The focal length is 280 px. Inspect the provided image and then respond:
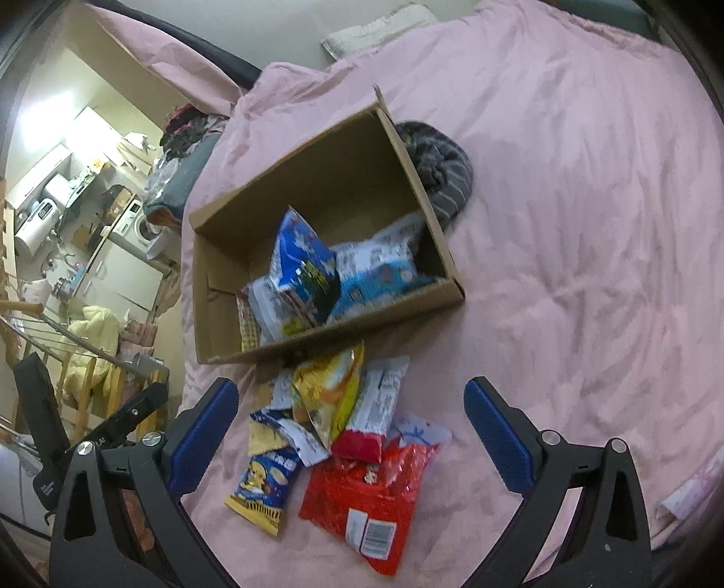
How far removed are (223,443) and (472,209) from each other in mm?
424

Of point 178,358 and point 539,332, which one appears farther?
point 178,358

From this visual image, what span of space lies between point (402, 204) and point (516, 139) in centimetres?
19.5

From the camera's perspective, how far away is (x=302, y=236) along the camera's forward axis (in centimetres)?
26.5

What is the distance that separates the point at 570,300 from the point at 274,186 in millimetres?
325

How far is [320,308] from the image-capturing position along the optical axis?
258mm

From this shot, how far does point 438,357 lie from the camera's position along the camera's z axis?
0.235 m

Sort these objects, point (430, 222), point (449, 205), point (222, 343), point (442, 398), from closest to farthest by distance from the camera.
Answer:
point (430, 222)
point (442, 398)
point (449, 205)
point (222, 343)

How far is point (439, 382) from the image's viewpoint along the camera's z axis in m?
0.223

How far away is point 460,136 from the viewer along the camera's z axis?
339 millimetres

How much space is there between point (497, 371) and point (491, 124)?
34.9 centimetres

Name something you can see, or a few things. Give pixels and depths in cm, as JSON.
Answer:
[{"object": "pink bedspread", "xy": [565, 226], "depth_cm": 20.8}, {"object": "cardboard box", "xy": [235, 235], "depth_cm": 36.7}]

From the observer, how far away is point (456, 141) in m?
0.339

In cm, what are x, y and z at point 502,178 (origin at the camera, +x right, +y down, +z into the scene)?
(17.9, -14.4, 27.1)

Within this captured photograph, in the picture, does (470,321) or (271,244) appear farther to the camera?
(271,244)

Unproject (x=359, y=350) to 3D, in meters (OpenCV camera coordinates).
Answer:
(0.007, 0.041, 0.228)

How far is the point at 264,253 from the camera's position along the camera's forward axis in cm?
39.7

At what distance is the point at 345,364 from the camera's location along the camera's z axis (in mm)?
223
